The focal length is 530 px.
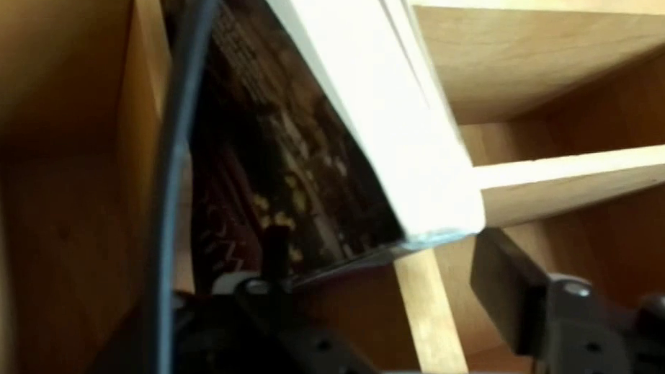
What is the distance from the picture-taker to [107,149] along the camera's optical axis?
0.267 m

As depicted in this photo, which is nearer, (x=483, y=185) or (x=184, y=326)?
(x=184, y=326)

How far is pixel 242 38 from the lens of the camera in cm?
15.0

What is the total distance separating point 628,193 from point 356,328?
24.7 centimetres

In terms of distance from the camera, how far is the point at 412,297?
0.180m

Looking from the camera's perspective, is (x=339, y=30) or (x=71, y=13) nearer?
(x=339, y=30)

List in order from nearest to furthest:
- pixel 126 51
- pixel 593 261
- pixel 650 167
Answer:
pixel 126 51 → pixel 650 167 → pixel 593 261

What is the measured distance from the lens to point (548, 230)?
40.6cm

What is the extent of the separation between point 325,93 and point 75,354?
7.52 inches

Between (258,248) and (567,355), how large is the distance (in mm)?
97

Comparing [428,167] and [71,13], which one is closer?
[428,167]

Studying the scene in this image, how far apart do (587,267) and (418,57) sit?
0.327 metres

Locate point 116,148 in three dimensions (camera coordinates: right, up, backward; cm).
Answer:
(-11.1, 2.0, -26.4)

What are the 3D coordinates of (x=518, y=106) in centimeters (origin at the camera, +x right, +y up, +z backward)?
(13.1, 5.7, -39.1)

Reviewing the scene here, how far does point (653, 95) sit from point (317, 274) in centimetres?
31.6

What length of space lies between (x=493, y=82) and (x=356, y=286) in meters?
0.192

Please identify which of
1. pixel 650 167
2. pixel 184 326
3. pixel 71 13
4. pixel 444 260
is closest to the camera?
pixel 184 326

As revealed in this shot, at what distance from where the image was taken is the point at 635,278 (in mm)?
393

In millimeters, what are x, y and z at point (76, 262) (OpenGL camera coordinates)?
(-128, -38, -253)

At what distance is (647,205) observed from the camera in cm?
38.0

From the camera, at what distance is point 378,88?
137 mm

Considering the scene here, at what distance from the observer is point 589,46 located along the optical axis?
12.50 inches

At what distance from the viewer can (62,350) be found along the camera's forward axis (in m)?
0.239
